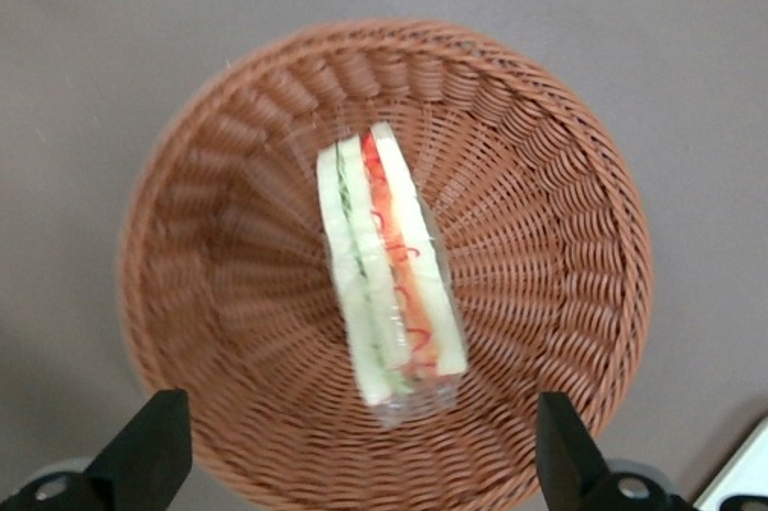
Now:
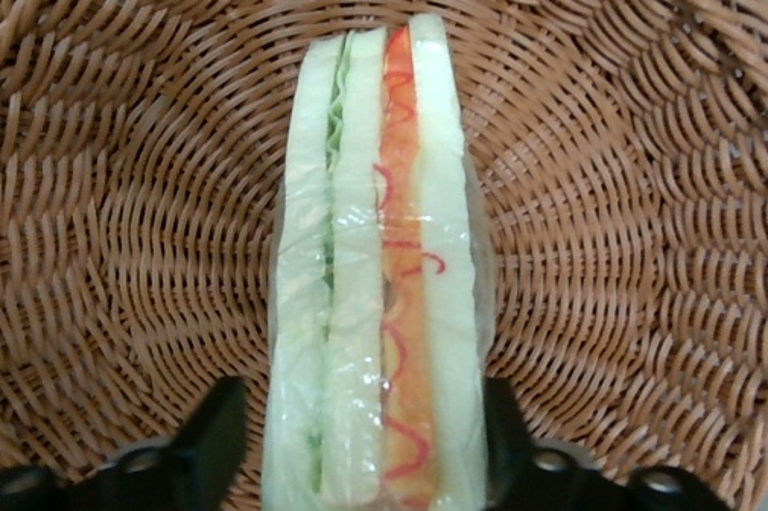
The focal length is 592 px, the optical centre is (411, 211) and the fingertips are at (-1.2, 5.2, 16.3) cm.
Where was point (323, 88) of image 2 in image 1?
[332, 178]
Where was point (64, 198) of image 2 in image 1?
[190, 279]
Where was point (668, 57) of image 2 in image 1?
[517, 113]
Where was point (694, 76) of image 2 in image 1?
[535, 122]
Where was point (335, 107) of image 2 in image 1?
[342, 186]
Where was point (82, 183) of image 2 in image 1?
[198, 268]
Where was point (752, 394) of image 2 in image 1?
[618, 291]
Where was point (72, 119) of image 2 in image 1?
[187, 230]
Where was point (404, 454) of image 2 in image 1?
[420, 339]
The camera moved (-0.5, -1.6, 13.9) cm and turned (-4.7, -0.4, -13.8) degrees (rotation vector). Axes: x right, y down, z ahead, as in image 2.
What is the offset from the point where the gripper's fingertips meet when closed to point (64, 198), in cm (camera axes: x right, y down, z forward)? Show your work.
Match in image 1: (190, 279)
Lens distortion: small
Without the rotation = (190, 279) rotated by (4.7, 0.4, 13.8) degrees = (191, 177)
Parallax in x = 191 − 64 = 127 px
Pixels from centre = 191 − 411 = -220 px
Depth = (focal length × move right − pixels from centre × move ahead) / parallax = (592 × (-0.5) − (-220) × 13.9) / 127 = (-296 − (-3058)) / 127 = 2762 / 127 = 21.7 cm
Right of the camera = (x − centre x) × depth / focal length = (64 − 411) × 21.7 / 592 = -12.7 cm
Down from the camera = (y − centre y) × depth / focal length = (198 − 211) × 21.7 / 592 = -0.5 cm
From the fingertips = (right, down, depth) − fingertips = (-12.7, -0.5, 21.7) − (-1.2, 5.2, 16.3) = (-11.5, -5.7, 5.4) cm
Between the fingers? no
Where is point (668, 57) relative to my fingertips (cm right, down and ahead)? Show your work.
Match in image 1: (517, 113)
Lens distortion: small
Without the rotation = (517, 113) rotated by (4.7, 0.4, 13.8) degrees = (549, 92)
Parallax in x = 549 − 668 = -119 px
Pixels from centre = 549 − 411 = 138 px
Depth = (focal length × move right − pixels from centre × move ahead) / parallax = (592 × (-0.5) − 138 × 13.9) / (-119) = (-296 − 1918.2) / (-119) = -2214.2 / (-119) = 18.6 cm
Right of the camera = (x − centre x) × depth / focal length = (668 − 411) × 18.6 / 592 = 8.1 cm
Down from the camera = (y − centre y) × depth / focal length = (57 − 211) × 18.6 / 592 = -4.8 cm
From the fingertips = (right, down, depth) − fingertips = (8.1, -4.8, 18.6) − (-1.2, 5.2, 16.3) = (9.3, -10.0, 2.3) cm
Between the fingers? no
